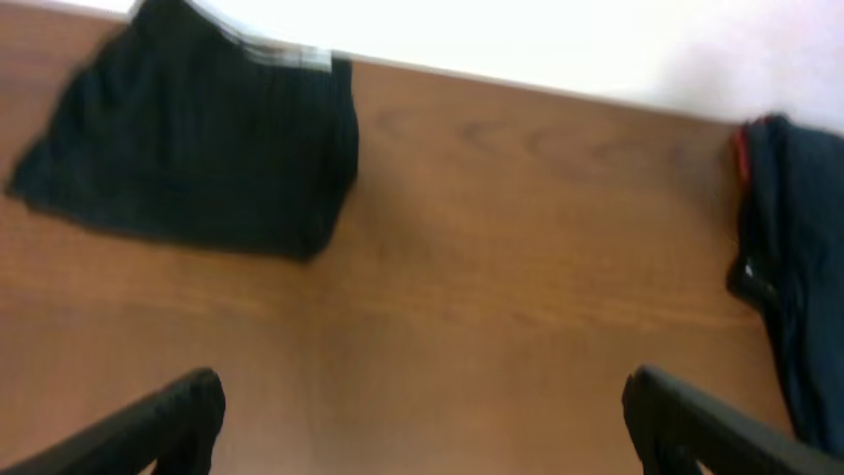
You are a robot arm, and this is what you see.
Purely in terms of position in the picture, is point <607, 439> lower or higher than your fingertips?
lower

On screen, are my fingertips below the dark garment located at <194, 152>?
yes

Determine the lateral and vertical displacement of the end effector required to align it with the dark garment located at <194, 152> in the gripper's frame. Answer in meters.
left 0.232m; down 0.039m

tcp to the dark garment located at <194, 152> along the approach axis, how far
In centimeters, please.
35.2cm

